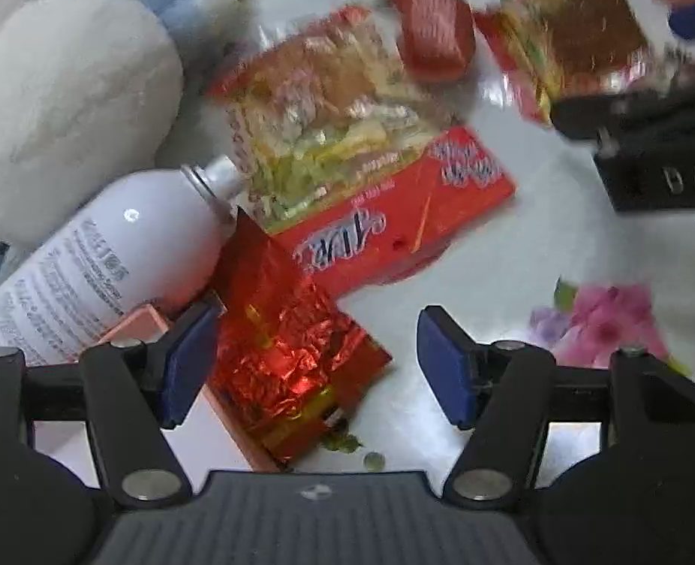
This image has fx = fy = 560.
How much more distant than the spot at (513, 462) is the spot at (359, 355)? No need to be exact.
12 cm.
How far does the spot at (437, 341) lie from the point of view of this shot? No need to be exact.
12 cm.
Please compare the spot at (127, 300) and the spot at (379, 22) and say which is nearer to the camera.
The spot at (127, 300).
Tell me which of the spot at (679, 231) and the spot at (365, 182) sits nearer to the lens.
The spot at (679, 231).
what's the real distance the spot at (379, 22) to the spot at (127, 300)
No need to be exact.
20 cm.
The spot at (359, 355) and the spot at (365, 182): distance? No need to be exact.
9 cm.
